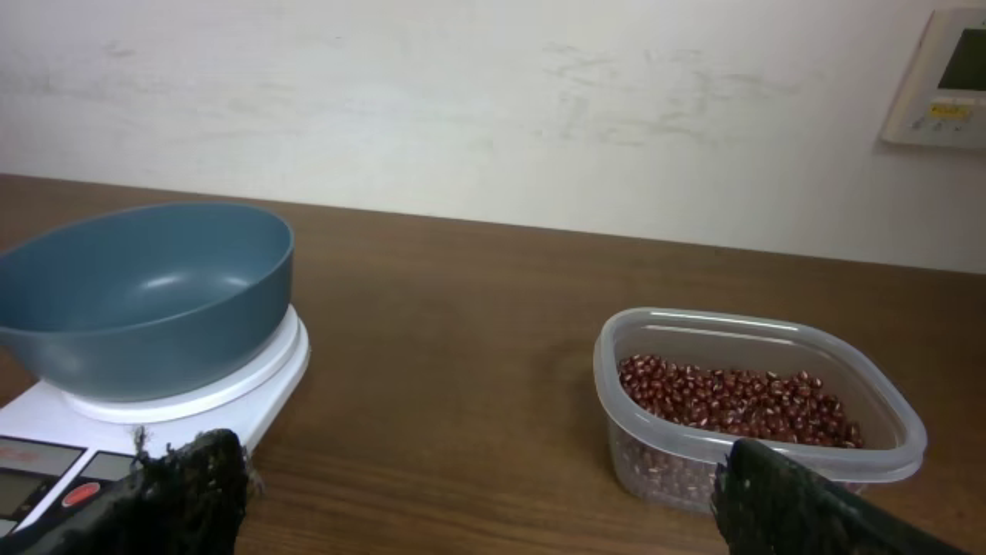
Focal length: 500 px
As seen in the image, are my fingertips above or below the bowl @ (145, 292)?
Below
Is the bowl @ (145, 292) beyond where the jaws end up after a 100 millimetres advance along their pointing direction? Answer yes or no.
Yes
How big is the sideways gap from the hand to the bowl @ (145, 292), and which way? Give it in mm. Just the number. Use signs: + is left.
253
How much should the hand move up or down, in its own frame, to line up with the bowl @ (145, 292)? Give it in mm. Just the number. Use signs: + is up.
-90
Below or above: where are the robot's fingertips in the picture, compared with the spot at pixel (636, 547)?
Above
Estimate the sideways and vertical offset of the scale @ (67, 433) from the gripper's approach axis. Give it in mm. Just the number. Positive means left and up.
[240, -126]
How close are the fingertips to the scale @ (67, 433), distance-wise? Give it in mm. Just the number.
308
